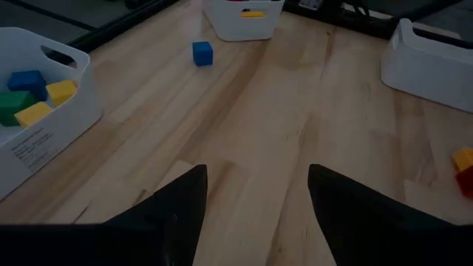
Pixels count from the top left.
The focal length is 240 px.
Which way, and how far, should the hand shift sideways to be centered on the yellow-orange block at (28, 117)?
left by 24.1 cm
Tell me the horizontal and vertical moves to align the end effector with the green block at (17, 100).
left by 26.3 cm, up by 0.0 cm
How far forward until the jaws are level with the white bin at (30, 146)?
12.0 cm
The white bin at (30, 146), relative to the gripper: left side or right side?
left
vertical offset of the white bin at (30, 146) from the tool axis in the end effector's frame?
down by 3.5 cm
